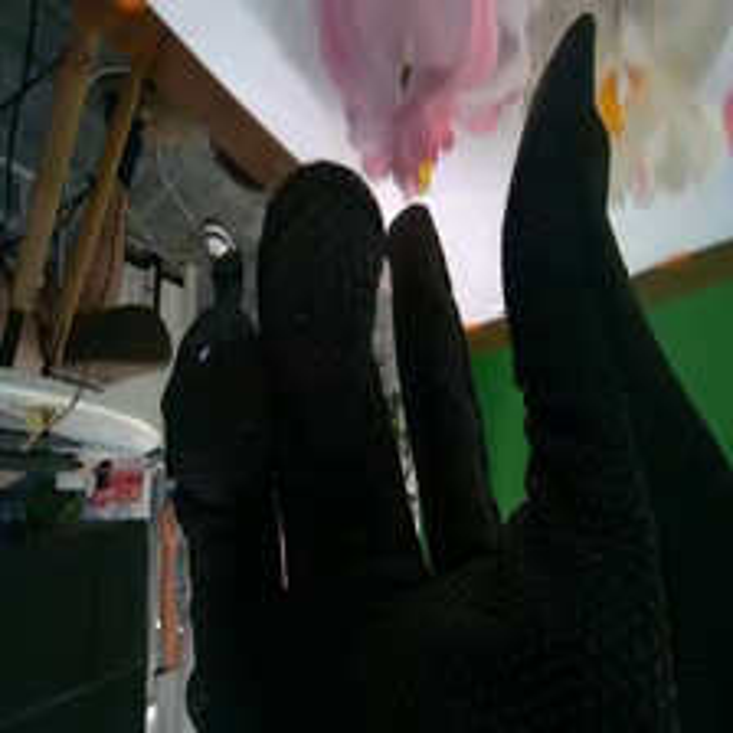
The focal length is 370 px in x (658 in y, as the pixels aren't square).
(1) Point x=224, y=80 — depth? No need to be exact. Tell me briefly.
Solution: Depth: 15 centimetres.
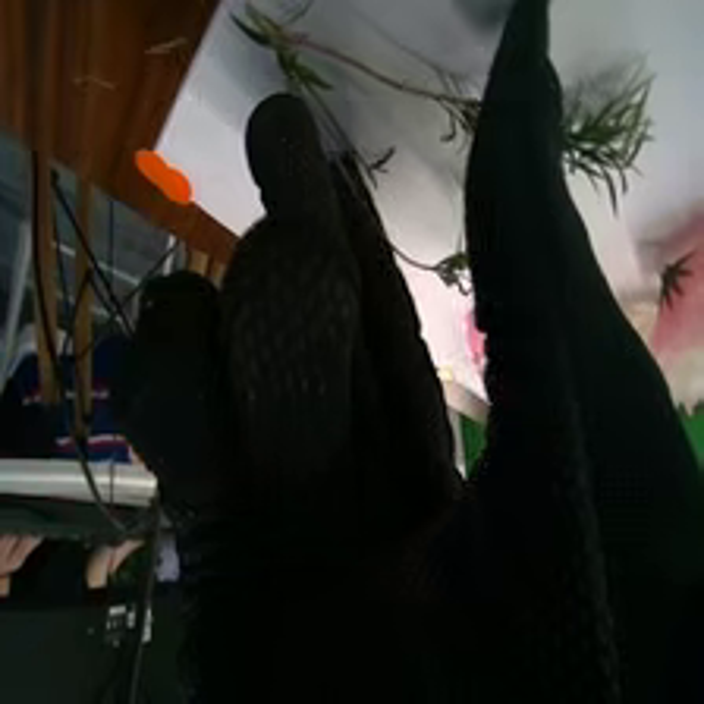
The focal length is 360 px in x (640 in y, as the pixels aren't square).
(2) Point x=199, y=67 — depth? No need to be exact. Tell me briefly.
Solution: Depth: 11 centimetres.
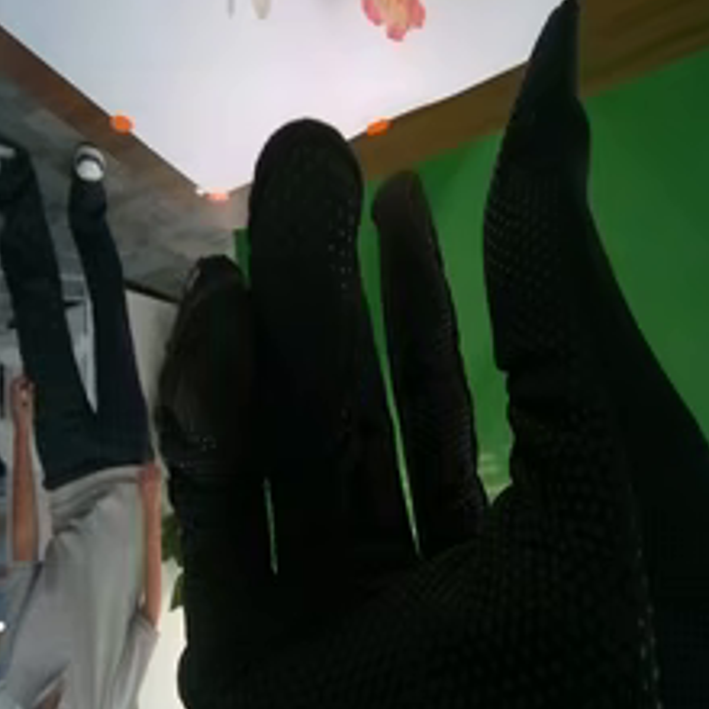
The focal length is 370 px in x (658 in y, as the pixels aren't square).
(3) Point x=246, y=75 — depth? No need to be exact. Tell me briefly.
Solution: Depth: 24 centimetres.
